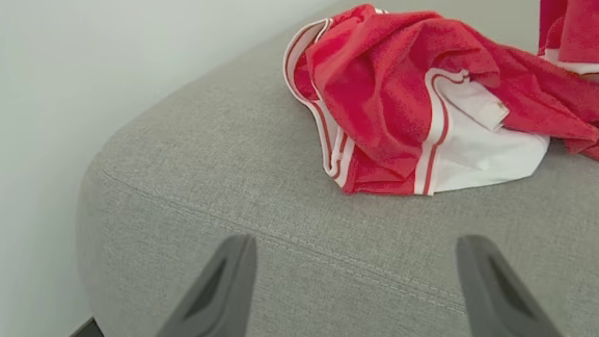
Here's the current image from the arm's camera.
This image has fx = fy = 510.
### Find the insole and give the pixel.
The camera can't see the insole from here.

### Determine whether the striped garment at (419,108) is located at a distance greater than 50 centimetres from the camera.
No.

